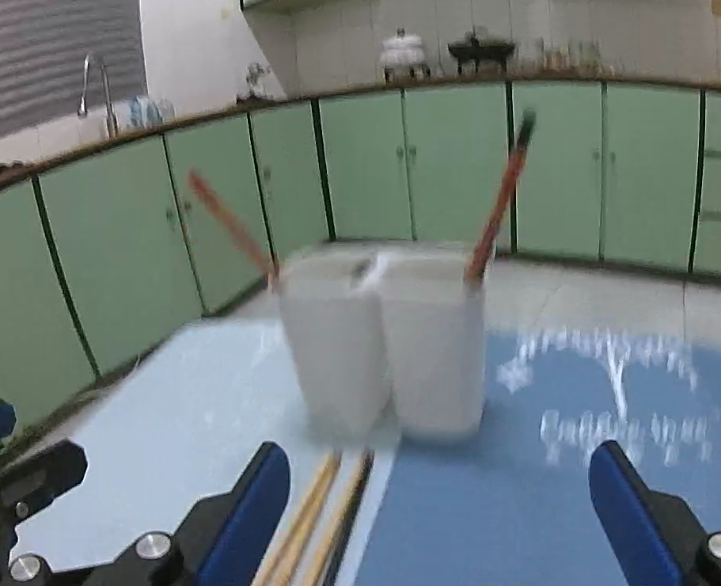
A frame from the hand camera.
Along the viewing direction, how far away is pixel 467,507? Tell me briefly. 0.3 m from the camera.
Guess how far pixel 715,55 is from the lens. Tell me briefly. Depth: 1.6 m.
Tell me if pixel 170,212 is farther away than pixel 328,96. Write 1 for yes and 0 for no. 0
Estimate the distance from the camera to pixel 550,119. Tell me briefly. About 1.7 m.
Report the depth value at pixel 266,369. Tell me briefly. Maybe 0.5 m.
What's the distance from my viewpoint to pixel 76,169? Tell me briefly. Somewhere near 1.3 m.
